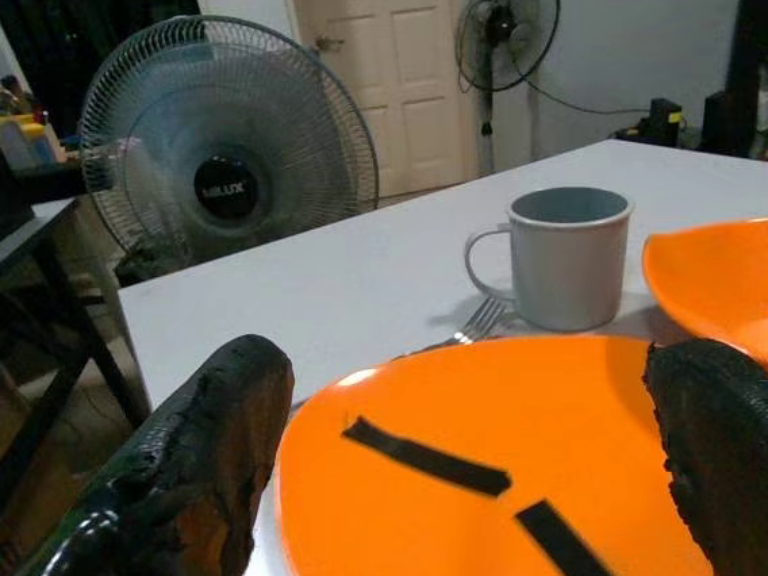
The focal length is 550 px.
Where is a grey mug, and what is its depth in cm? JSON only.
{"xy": [568, 254], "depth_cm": 32.9}
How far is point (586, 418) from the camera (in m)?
0.281
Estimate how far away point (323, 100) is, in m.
0.796
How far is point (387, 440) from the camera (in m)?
0.279
